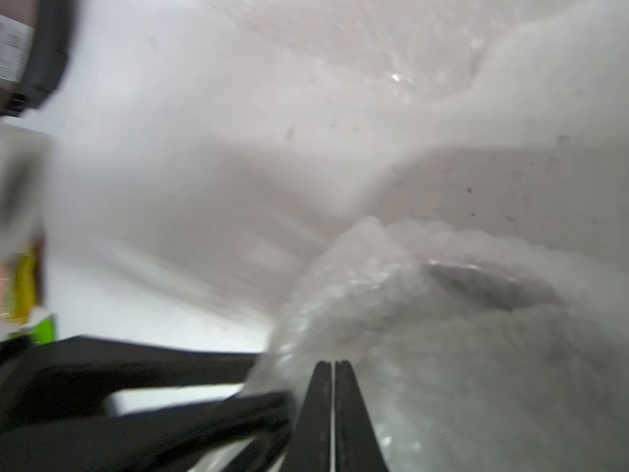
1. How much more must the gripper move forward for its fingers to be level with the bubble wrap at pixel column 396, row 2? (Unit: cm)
Looks like 12.6 cm.
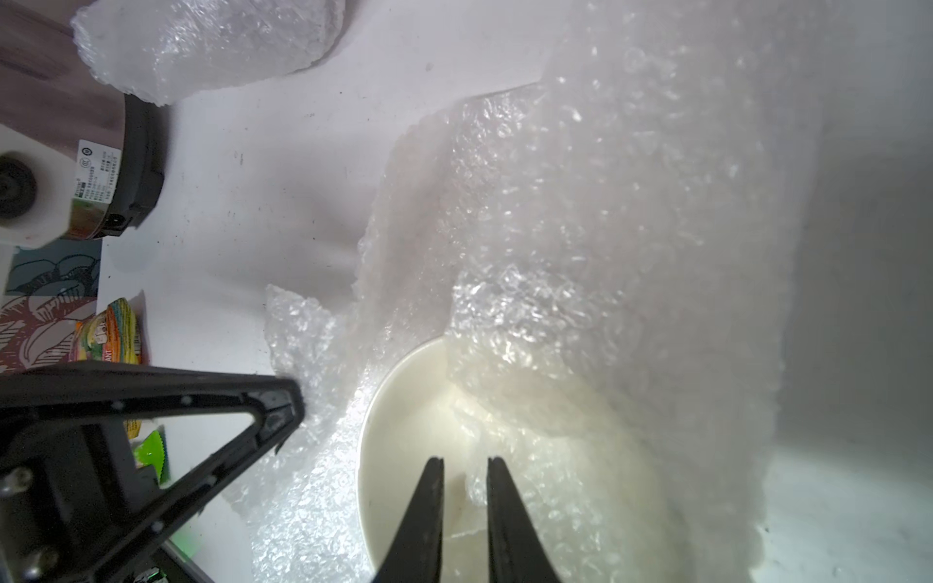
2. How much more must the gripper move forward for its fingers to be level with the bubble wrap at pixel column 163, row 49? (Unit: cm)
Looks like 15.3 cm.
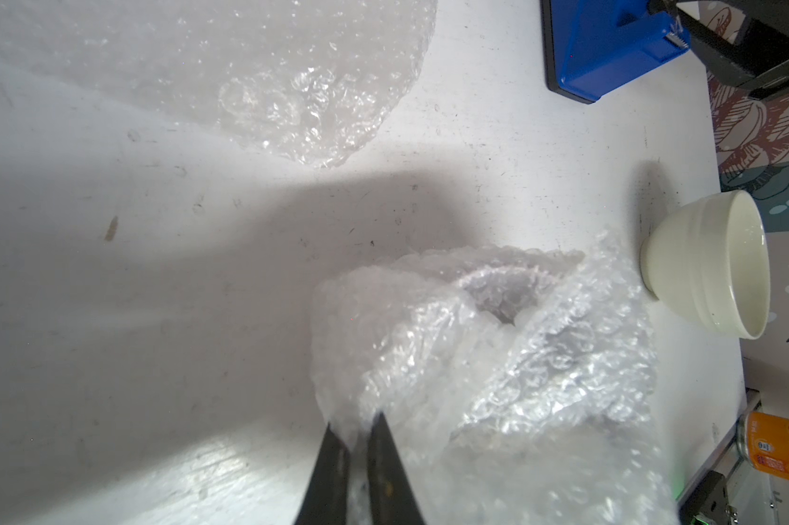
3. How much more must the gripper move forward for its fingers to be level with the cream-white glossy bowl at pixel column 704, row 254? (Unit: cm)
Looks like 15.6 cm.
